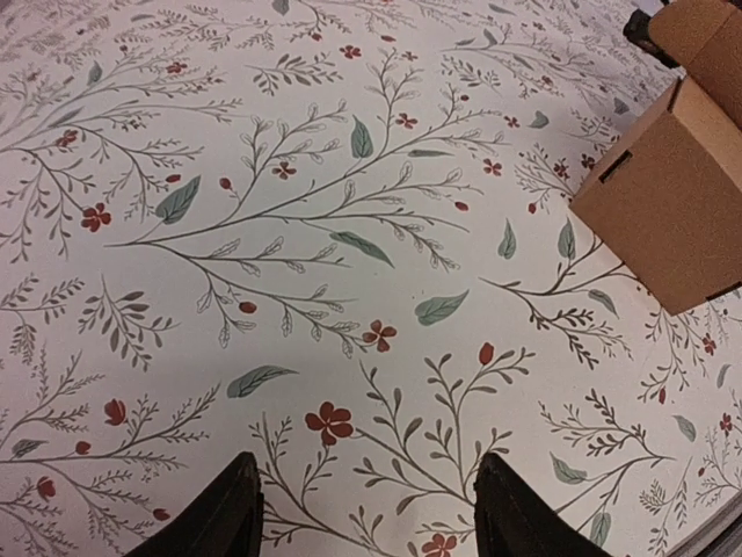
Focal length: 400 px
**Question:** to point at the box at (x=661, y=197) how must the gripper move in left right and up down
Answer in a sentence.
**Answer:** To aim the arm at the box at (x=661, y=197), jog it 16.6 cm to the right and 5.0 cm up.

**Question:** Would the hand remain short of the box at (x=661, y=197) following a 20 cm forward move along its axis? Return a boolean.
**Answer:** False

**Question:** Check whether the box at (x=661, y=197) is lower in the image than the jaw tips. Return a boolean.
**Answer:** False.

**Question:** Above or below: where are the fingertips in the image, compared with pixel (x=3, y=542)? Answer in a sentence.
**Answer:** In the image, the fingertips are above pixel (x=3, y=542).

